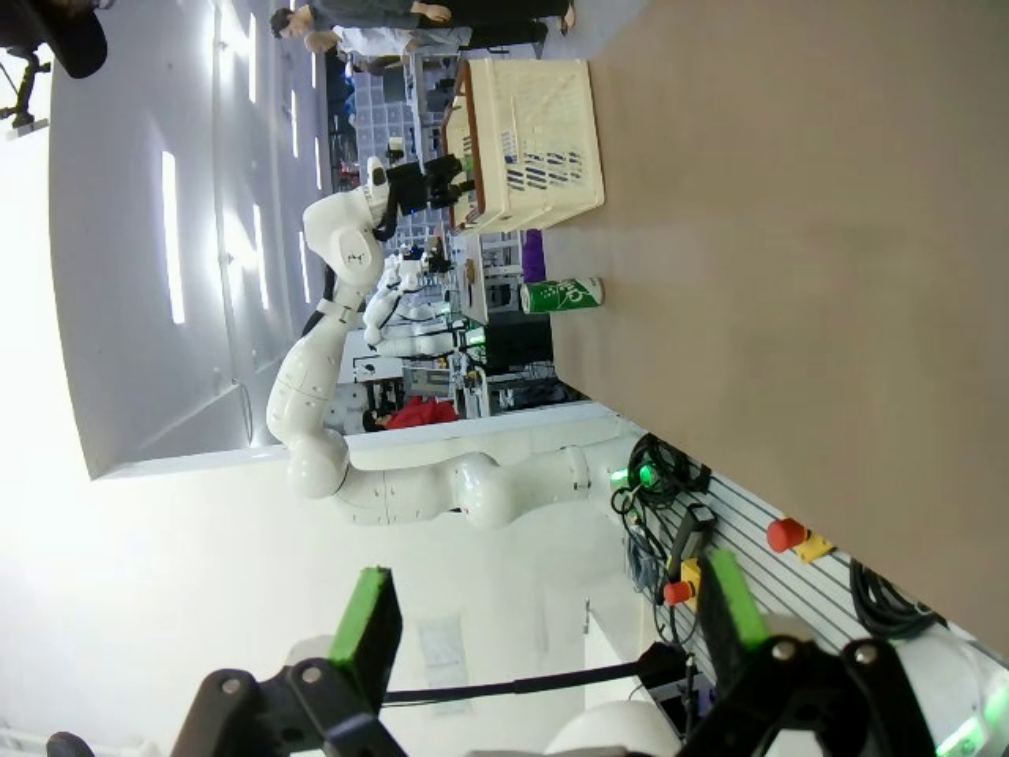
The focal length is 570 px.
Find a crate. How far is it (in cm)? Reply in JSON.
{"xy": [521, 119], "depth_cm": 81.8}
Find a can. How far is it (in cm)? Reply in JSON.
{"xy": [569, 292], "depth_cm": 93.8}
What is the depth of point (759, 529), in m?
0.770
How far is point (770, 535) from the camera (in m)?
0.587
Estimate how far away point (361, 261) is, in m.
0.978
